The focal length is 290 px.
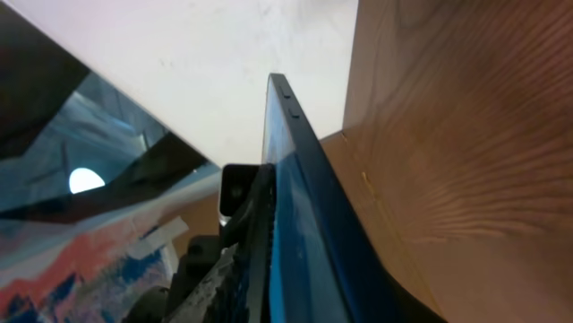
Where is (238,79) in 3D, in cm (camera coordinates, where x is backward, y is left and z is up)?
(-45.7, 7.1, 12.7)

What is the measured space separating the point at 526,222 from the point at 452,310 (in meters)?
0.425

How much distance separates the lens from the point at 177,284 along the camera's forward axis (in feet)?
0.513

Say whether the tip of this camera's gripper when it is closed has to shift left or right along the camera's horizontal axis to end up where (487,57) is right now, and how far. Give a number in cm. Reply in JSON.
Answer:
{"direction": "right", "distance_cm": 17.1}

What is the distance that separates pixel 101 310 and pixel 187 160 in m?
0.498

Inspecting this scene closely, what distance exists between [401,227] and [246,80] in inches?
19.93

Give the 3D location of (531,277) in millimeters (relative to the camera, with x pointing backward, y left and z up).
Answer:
(-312, -268, -127)

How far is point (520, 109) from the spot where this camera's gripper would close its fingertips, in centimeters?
24.9

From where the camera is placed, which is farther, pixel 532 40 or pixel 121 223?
pixel 121 223

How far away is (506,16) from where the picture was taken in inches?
8.29

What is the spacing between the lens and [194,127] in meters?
0.533

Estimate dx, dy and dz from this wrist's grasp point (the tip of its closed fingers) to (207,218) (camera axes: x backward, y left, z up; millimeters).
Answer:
(-734, 218, -131)

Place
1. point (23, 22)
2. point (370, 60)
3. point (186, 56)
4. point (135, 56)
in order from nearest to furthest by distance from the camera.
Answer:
point (23, 22), point (135, 56), point (186, 56), point (370, 60)

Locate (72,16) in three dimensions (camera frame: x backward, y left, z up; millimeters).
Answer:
(-280, 205, 139)

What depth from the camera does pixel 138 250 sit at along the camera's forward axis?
0.834 meters

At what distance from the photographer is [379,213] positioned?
78.6cm

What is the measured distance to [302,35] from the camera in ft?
1.383

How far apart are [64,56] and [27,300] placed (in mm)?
890

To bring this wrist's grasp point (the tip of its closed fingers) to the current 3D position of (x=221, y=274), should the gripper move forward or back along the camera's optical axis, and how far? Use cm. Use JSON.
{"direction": "back", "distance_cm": 2.0}

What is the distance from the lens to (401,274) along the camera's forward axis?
73.7 cm

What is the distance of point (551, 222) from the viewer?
0.254 m

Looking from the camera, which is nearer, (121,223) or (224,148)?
(224,148)

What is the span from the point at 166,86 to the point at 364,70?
32.0 centimetres

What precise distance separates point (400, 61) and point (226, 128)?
0.341 meters

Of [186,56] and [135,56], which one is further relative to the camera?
[186,56]

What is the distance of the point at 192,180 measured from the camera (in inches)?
34.06

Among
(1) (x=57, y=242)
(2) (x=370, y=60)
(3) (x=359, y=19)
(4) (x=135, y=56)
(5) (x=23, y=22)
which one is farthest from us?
(1) (x=57, y=242)
